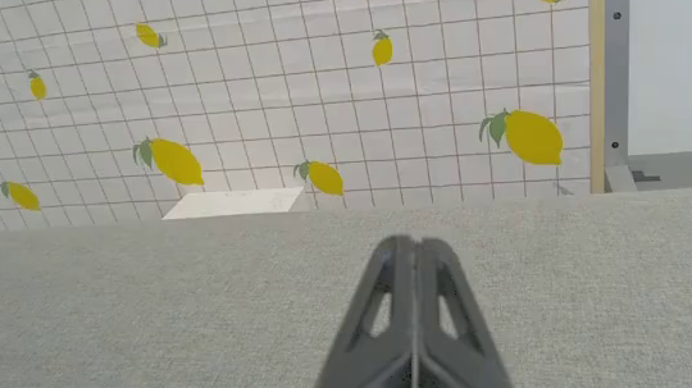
Checking: how far is the point at (675, 142) from my camera right now? -> 1.031 metres
Could you estimate how far the point at (189, 118) is from the camera? -> 1.040 metres
Compare the depth of the point at (340, 53) and the point at (95, 106). Which is farther? -> The point at (95, 106)
Find how much deeper the point at (37, 62) is than the point at (306, 218) in this image. -> 0.588 metres
Work out how far the point at (340, 53) is from the point at (37, 62). -> 0.513 metres
Estimate depth: the point at (98, 283). -> 0.435 metres
